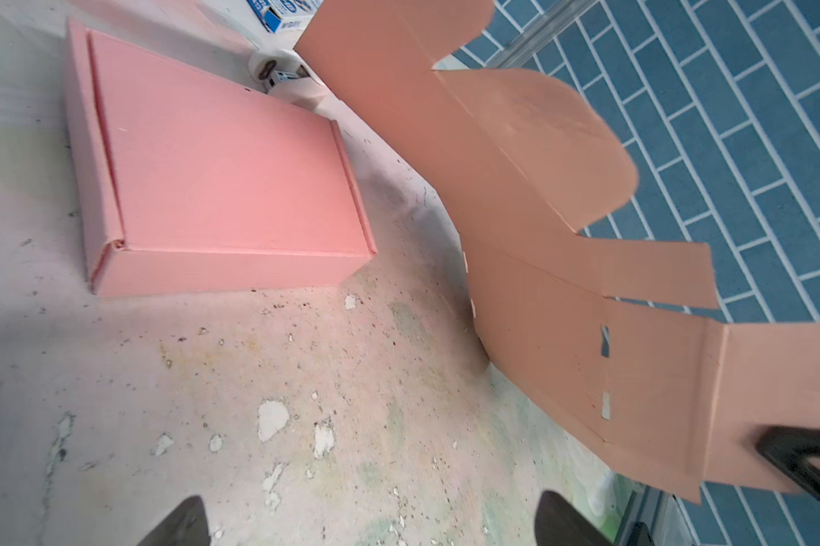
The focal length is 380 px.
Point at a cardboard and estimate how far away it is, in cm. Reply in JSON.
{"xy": [669, 395], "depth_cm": 19.4}
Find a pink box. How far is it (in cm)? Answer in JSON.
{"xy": [220, 196], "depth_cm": 18.6}
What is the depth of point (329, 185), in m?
0.247
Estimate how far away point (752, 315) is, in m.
0.571
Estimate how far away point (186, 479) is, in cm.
17.1
